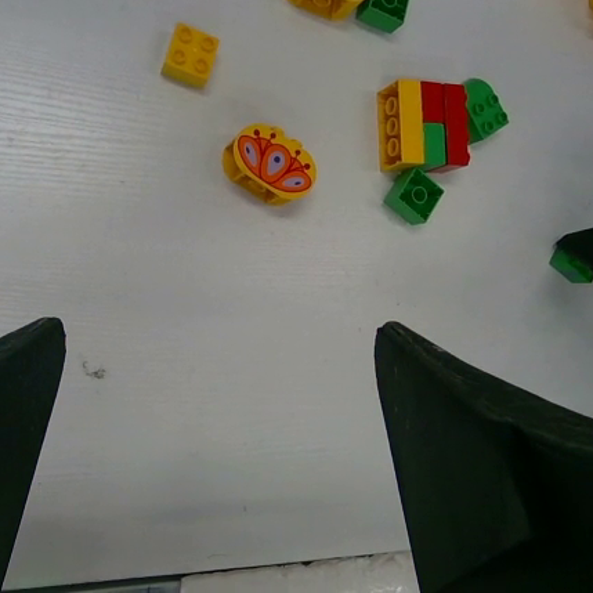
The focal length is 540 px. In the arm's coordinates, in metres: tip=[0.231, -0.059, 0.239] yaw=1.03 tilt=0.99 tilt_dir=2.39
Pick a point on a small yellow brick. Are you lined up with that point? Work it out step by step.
Small yellow brick: at (192, 50)
Where the gripper would land if lowered vertically: (125, 318)
Offset right in the image ≈ 0.039 m
Offset up in the image ≈ 0.181 m
Image right, in the arm's axes = (cos(yaw), sin(yaw)) = (cos(1.03), sin(1.03)) = (0.515, 0.857)
Image up, in the arm's axes = (-sin(yaw), cos(yaw)) = (-0.857, 0.515)
Move = offset right × image right + offset up × image up = 0.039 × (0.515, 0.857) + 0.181 × (-0.857, 0.515) = (-0.135, 0.127) m
Goal = tip + move = (0.231, -0.059) + (-0.135, 0.127) = (0.096, 0.068) m
Distance to move = √((-0.135)² + 0.127²) = 0.185 m
Lined up (within 0.02 m)? 0.185 ≥ 0.02, so no
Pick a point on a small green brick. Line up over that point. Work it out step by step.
Small green brick: at (413, 198)
Where the gripper would land if lowered vertically: (125, 318)
Offset right in the image ≈ 0.217 m
Offset up in the image ≈ 0.092 m
Image right, in the arm's axes = (cos(yaw), sin(yaw)) = (cos(1.03), sin(1.03)) = (0.515, 0.857)
Image up, in the arm's axes = (-sin(yaw), cos(yaw)) = (-0.857, 0.515)
Move = offset right × image right + offset up × image up = 0.217 × (0.515, 0.857) + 0.092 × (-0.857, 0.515) = (0.033, 0.233) m
Goal = tip + move = (0.231, -0.059) + (0.033, 0.233) = (0.264, 0.174) m
Distance to move = √(0.033² + 0.233²) = 0.235 m
Lined up before the move (within 0.02 m)? 0.235 ≥ 0.02, so no
